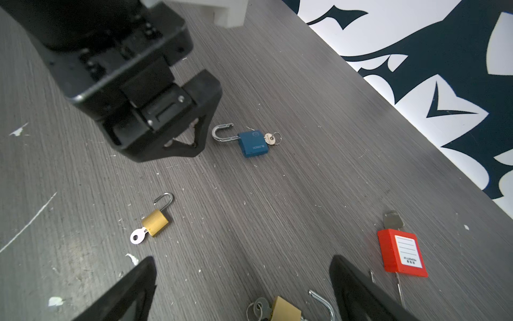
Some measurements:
If the brass padlock near (155, 221) and the blue padlock near (252, 143) swapped places, which one would move rightward in the picture, the brass padlock near (155, 221) or the blue padlock near (252, 143)? -> the brass padlock
The blue padlock near (252, 143) is not as close as the brass padlock near (155, 221) to which side edge of the photo, left or right? -> left
